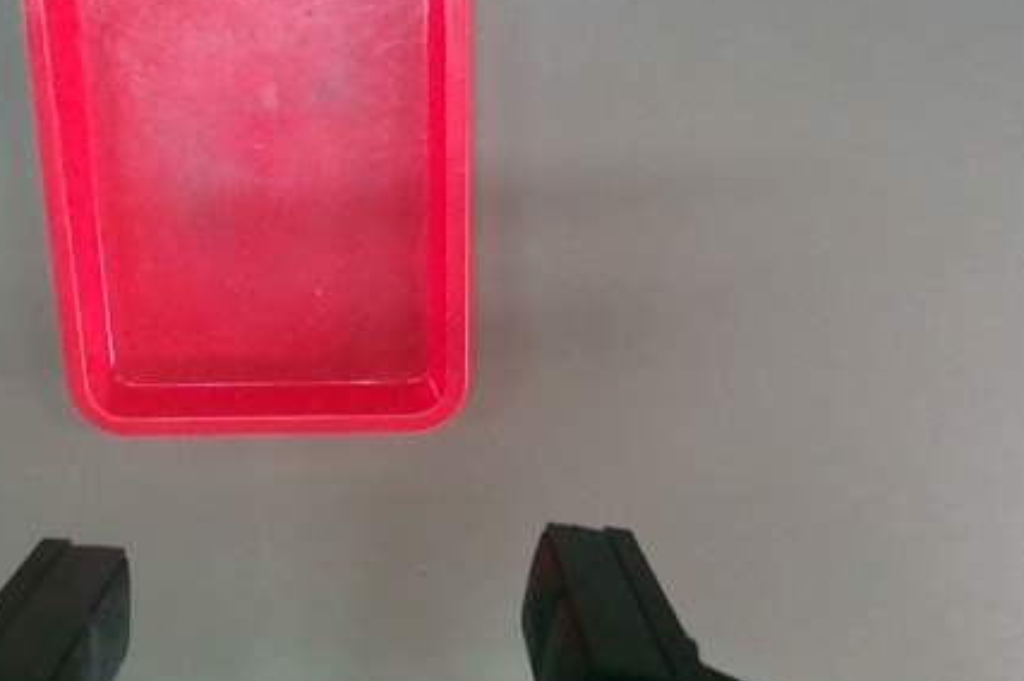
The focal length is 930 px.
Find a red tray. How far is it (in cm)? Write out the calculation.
Position in the image: (253, 68)
Endpoints: (45, 173), (467, 165)
Span in pixels = √((467 - 45)² + (173 - 165)²) = 422 px
Actual span ≈ 26.2 cm
Depth = focal length · actual span / span in pixels = 930 · 26.2 / 422 = 57.7 cm
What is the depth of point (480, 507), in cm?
66.6
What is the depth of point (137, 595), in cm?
68.5
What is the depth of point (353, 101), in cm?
58.9
